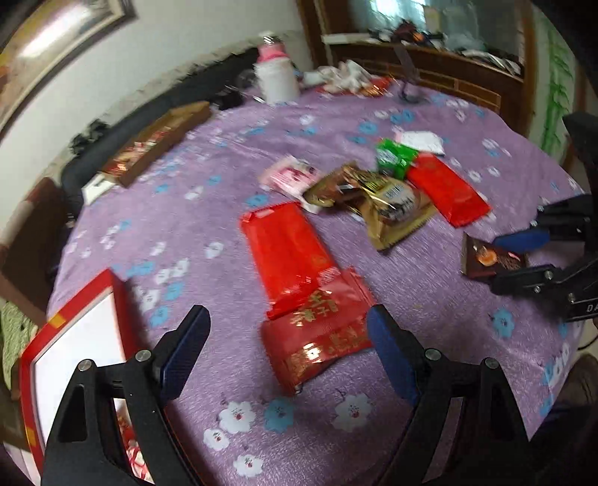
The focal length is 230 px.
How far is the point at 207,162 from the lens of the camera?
340 mm

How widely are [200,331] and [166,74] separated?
179.9cm

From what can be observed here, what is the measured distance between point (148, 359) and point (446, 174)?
0.891 ft

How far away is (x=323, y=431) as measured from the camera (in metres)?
0.10

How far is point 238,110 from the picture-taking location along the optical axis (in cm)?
48.5

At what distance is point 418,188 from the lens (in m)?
0.20

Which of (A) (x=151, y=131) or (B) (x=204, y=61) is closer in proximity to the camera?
(A) (x=151, y=131)

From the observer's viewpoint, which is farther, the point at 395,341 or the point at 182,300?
the point at 182,300

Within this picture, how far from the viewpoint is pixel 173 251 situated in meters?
0.23

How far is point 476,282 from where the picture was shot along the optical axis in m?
0.13

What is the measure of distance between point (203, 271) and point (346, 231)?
0.435 ft

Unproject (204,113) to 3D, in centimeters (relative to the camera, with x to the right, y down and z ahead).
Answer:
(-21.2, -33.3, 49.0)

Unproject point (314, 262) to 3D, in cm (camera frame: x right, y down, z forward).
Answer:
(1.9, 1.3, 16.1)

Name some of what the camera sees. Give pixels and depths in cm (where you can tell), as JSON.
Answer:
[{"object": "long red packet", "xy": [288, 250], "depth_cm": 17.4}, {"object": "white floor", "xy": [84, 345]}]

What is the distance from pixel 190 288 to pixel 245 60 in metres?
1.67

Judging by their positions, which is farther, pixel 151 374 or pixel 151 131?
pixel 151 131

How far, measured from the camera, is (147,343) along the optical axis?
163 mm

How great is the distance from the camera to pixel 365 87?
1.347 feet
